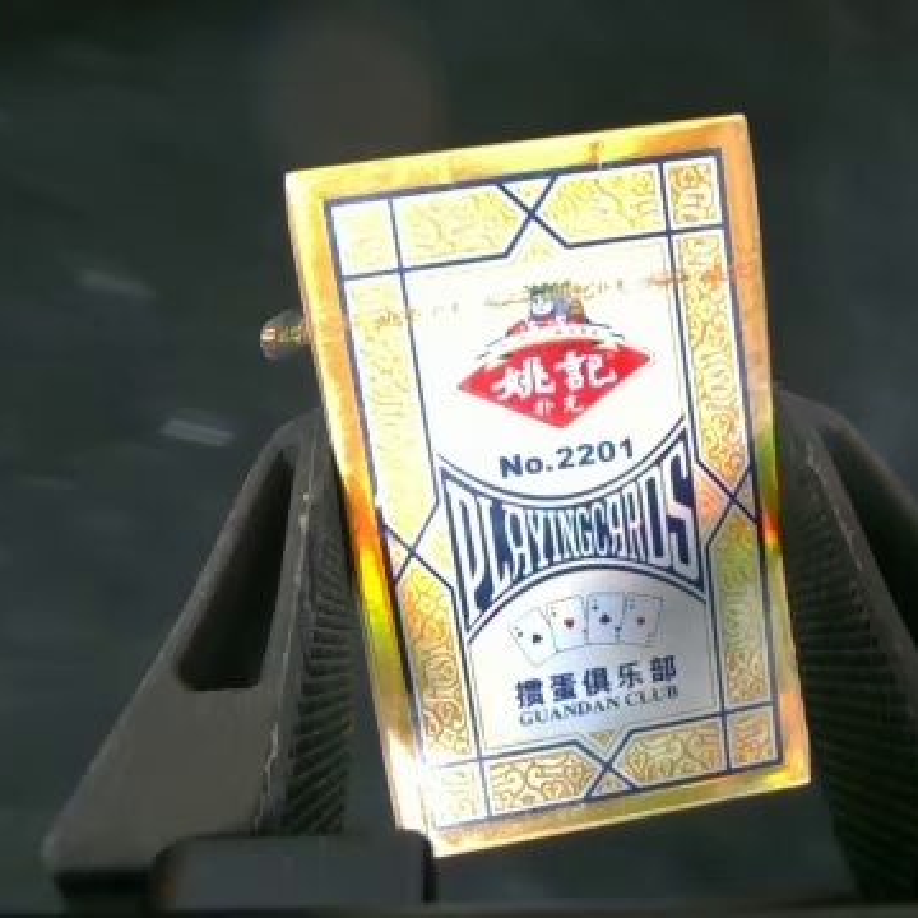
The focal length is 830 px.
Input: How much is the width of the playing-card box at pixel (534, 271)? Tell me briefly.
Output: Somewhere near 5.3 cm.
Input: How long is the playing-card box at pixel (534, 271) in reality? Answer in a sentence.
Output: I make the playing-card box at pixel (534, 271) about 8.6 cm.
